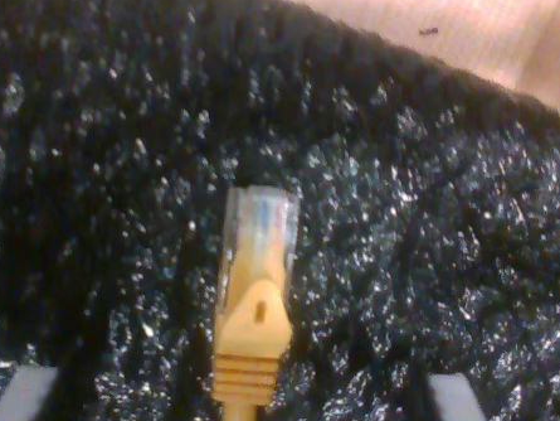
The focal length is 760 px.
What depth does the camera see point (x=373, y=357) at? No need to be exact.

It's about 146 mm away.

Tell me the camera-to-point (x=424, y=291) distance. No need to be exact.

The depth is 142 mm.

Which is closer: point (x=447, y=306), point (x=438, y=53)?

I'd say point (x=447, y=306).

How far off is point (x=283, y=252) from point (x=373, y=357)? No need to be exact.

About 32 mm apart.

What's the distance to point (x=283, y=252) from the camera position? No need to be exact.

The camera is 129 mm from point (x=283, y=252).

